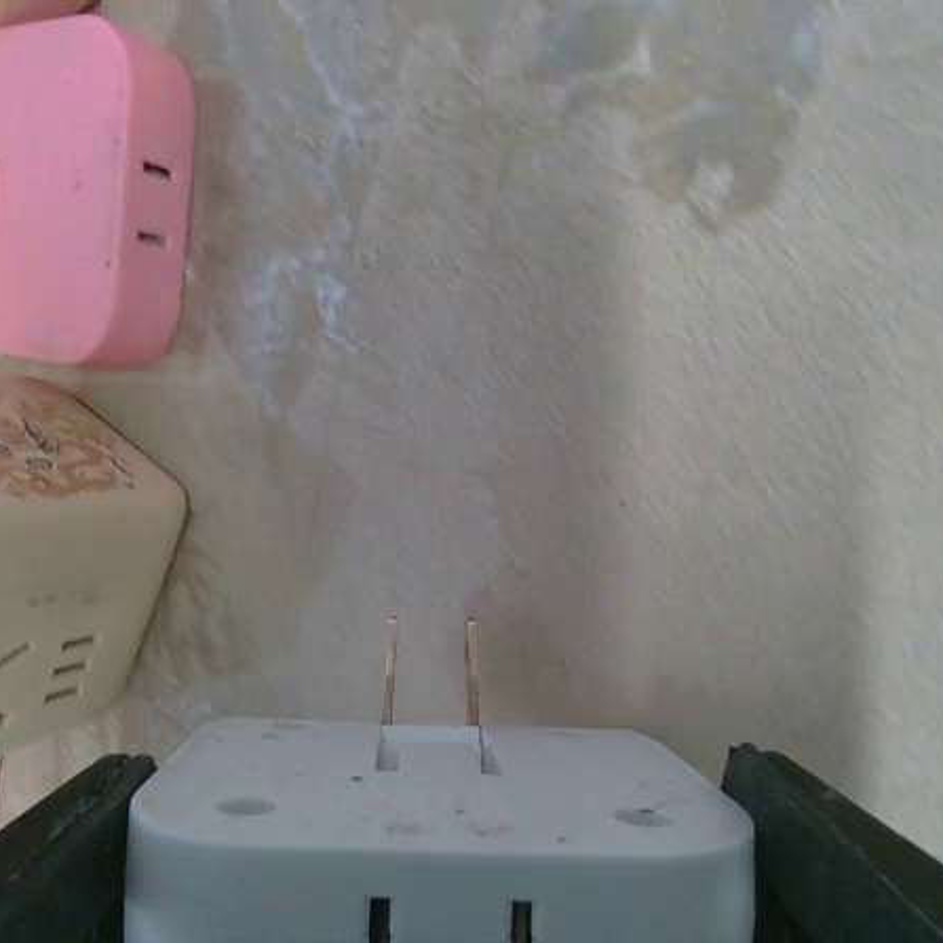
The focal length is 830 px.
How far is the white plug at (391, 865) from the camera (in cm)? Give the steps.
True size ≈ 5.8 cm
Opposite edges: (129, 865), (752, 865)
Size in the image = 752 − 129 = 623 px
Depth = focal length × true size / size in the image = 830 × 5.8 / 623 = 7.7 cm
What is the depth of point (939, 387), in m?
0.10
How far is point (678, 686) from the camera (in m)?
0.12
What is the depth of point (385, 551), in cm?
14.4
